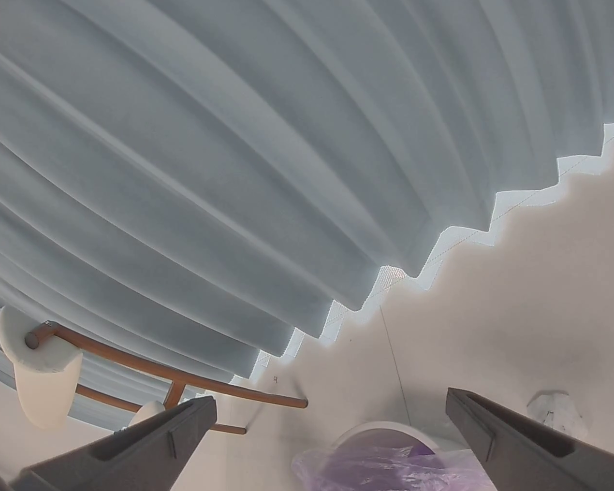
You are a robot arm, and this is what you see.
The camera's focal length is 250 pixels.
depth of point <203, 343>	0.80 m.
point <374, 317> z-depth	0.65 m.
distance camera to point <257, 341>	0.77 m.
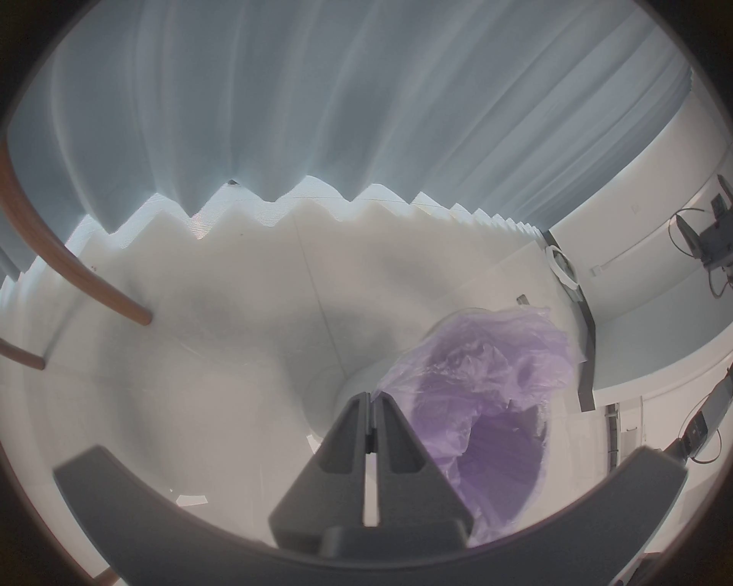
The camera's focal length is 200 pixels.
depth of point <370, 222>	0.54 m.
point <526, 271> z-depth	0.91 m.
distance camera to point <339, 209>	0.51 m.
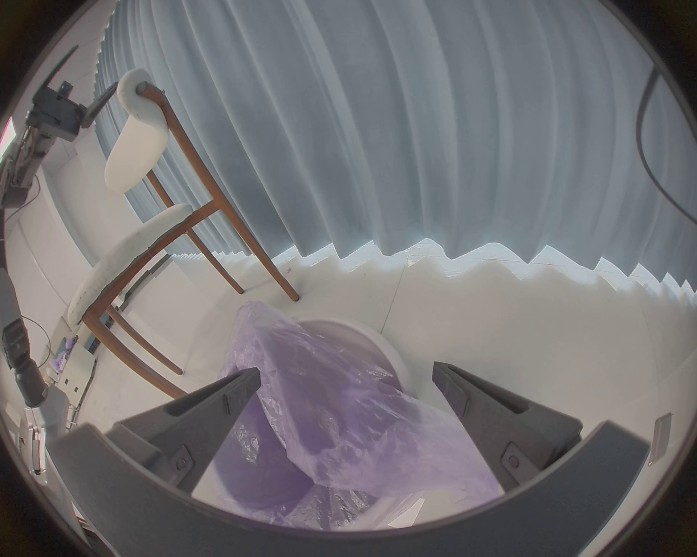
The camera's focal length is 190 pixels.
depth of point <486, 209>	0.40 m.
point <308, 245> z-depth	0.76 m.
distance camera to point <301, 123>	0.41 m.
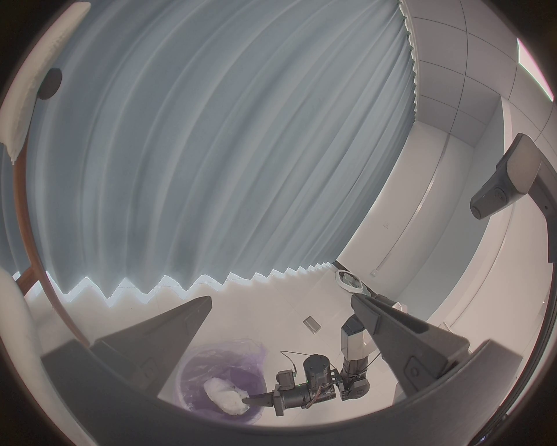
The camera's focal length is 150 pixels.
depth of point <176, 230>	0.54 m.
point <243, 159> z-depth	0.49 m.
distance camera to point <179, 190>	0.46 m.
